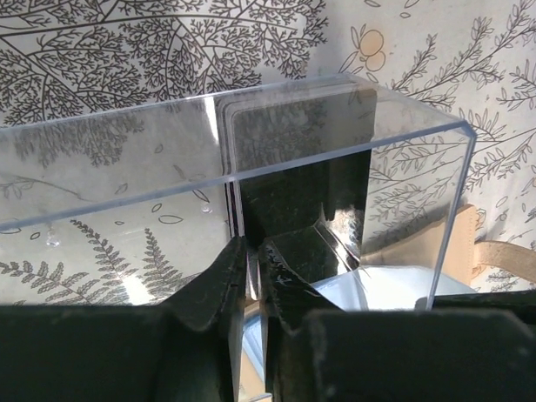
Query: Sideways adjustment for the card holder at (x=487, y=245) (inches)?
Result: Right by 5.6 inches
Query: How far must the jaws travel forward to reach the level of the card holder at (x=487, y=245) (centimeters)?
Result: 4.2 centimeters
